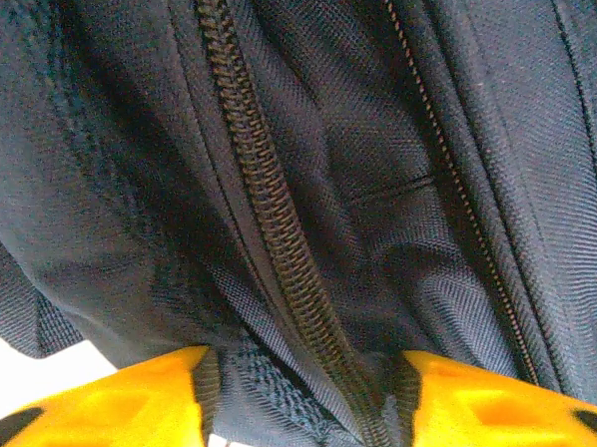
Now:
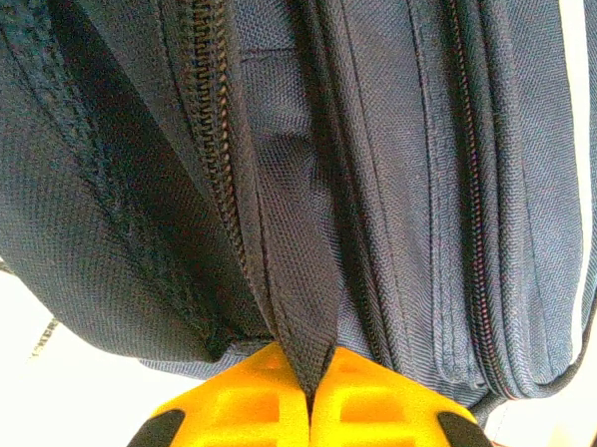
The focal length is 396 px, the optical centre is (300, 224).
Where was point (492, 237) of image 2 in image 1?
out of view
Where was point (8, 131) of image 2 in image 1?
out of view
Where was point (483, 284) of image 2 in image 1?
out of view
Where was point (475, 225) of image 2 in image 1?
out of view
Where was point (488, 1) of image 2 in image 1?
out of view
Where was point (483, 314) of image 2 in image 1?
out of view
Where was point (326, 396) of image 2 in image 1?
on the gripper
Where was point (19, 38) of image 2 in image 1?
out of view
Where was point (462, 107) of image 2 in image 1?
out of view
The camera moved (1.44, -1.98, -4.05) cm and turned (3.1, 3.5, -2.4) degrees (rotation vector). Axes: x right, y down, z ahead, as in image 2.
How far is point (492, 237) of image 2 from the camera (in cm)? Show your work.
Same point in image 1: out of view, so can't triangulate
Estimated depth ~ 11.3 cm
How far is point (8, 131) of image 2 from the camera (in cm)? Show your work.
Same point in image 1: out of view, so can't triangulate
Estimated depth ~ 7.5 cm
